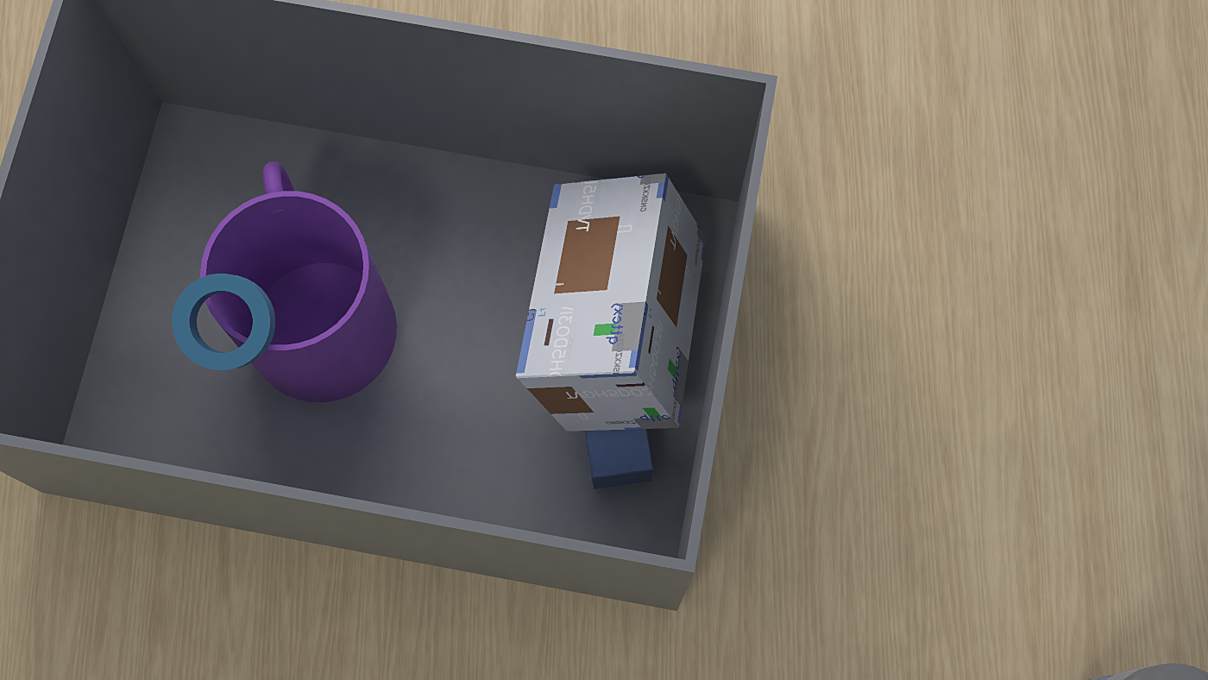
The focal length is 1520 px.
The estimated depth of the mug at pixel (304,291) from the camera is 922 mm.
The z-distance from the camera to the box at pixel (613,305) is 813 mm.
Along the camera's viewing axis, pixel (395,119) is 918 mm out.
The camera is separated from pixel (161,263) by 931 mm.
A straight line from pixel (693,99) to the block at pixel (619,456) would be 205 mm long.
Pixel (551,478) is at a depth of 894 mm.
Pixel (127,286) is more remote from the camera than pixel (631,324) by 124 mm.
